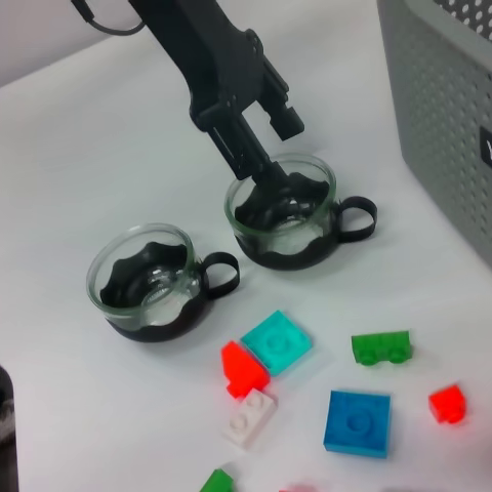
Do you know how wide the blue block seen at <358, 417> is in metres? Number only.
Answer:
0.032
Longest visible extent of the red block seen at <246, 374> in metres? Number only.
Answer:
0.028
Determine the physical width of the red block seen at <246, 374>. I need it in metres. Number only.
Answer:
0.019
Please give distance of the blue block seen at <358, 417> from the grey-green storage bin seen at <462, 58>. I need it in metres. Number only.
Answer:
0.187
